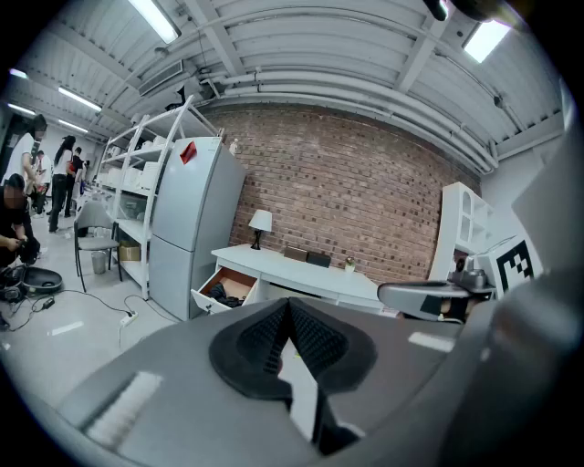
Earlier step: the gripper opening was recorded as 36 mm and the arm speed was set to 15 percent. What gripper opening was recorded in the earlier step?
36 mm
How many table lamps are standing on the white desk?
One
What distance separates the spot at pixel [374, 119] from the camera? Tell me briefly.
Around 4.3 feet.
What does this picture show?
A wide-angle view from a gripper of a room with a brick wall, a white desk with an open drawer, a tall pale fridge, white shelving and several people on the left.
How far apart are the spot at pixel [241, 174] and the spot at [223, 288] in real space, point to point? Tell me briefly.
About 3.5 feet.
Tell me which of the spot at pixel [313, 188] and the spot at [223, 288] sits nearer to the lens. Tell me briefly.
The closer one is the spot at [223, 288].
the spot at pixel [286, 225] or the spot at pixel [241, 278] nearer to camera
Tell me briefly.
The spot at pixel [241, 278] is in front.
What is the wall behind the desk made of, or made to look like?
Brick
